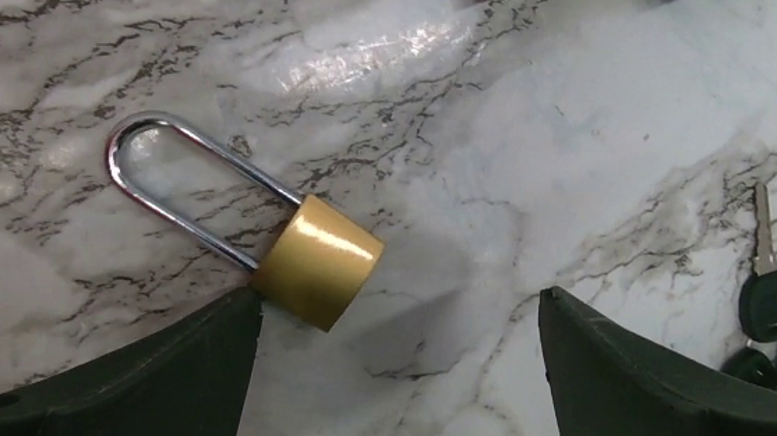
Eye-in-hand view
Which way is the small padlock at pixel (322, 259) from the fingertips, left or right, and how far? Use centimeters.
Left: 1.9 centimeters
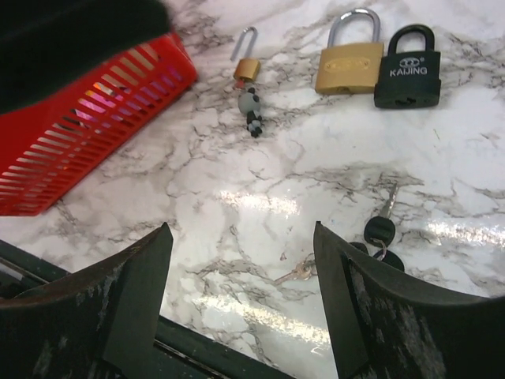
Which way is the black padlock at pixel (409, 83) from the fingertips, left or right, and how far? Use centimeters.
Right: 15.1 centimeters
